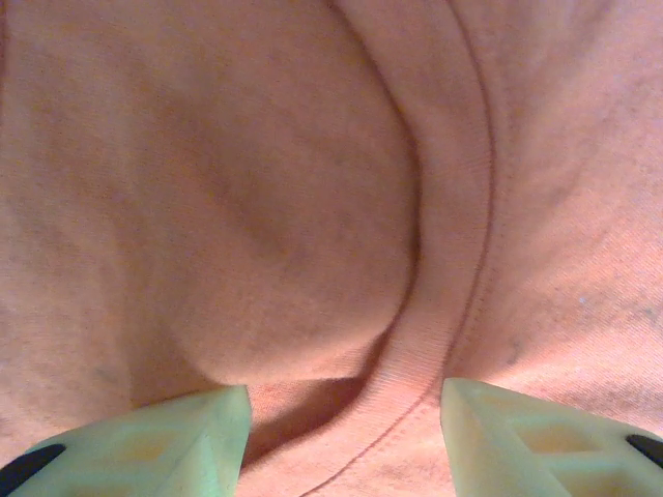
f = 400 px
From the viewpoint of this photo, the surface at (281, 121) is 7 centimeters away.
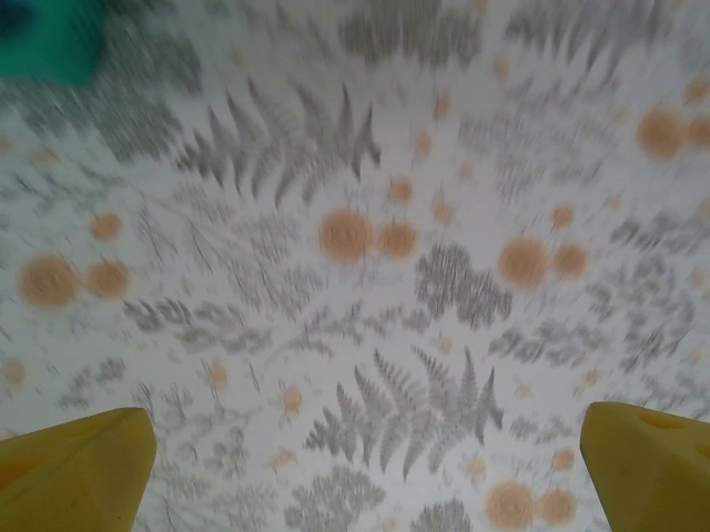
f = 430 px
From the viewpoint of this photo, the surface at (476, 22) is 36 centimeters away.
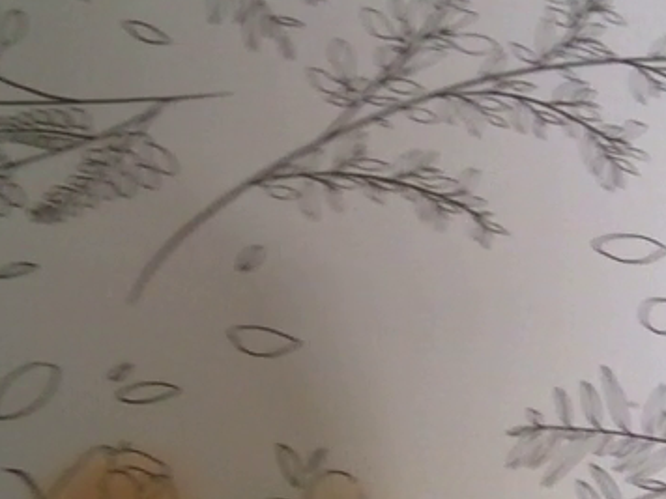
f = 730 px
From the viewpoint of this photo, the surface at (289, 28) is 11 centimeters away.
